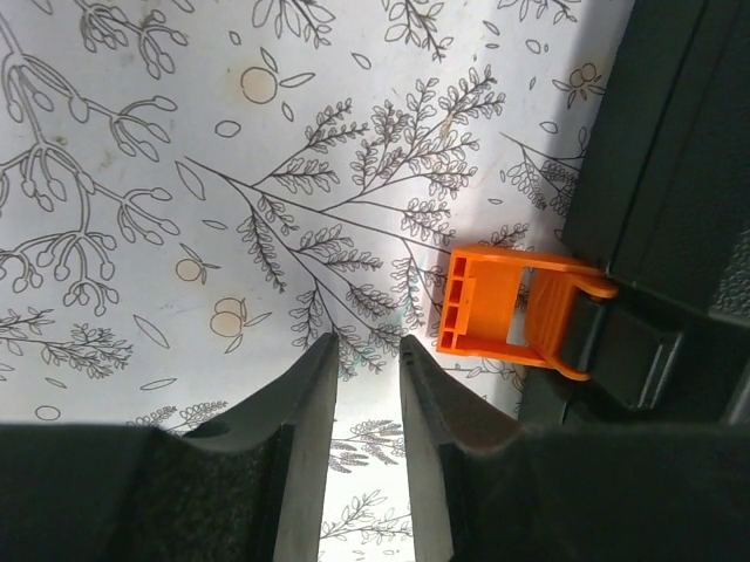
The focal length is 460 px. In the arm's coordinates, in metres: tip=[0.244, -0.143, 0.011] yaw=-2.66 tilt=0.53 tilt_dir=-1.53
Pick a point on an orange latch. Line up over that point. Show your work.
Orange latch: at (485, 274)
Where the gripper would land: (363, 338)
Gap right in the image ≈ 0.038 m
Gap up in the image ≈ 0.022 m
Image right, in the arm's axes = (cos(yaw), sin(yaw)) = (cos(-2.66), sin(-2.66)) = (-0.886, -0.463)
Image up, in the arm's axes = (-sin(yaw), cos(yaw)) = (0.463, -0.886)
Move = gap right * image right + gap up * image up = 0.038 * (-0.886, -0.463) + 0.022 * (0.463, -0.886) = (-0.023, -0.037) m
New position = tip + move = (0.244, -0.143) + (-0.023, -0.037) = (0.221, -0.180) m
Length of the move = sqrt((-0.023)^2 + (-0.037)^2) = 0.044 m
Lined up before moving (within 0.02 m)? 0.044 >= 0.02, so no
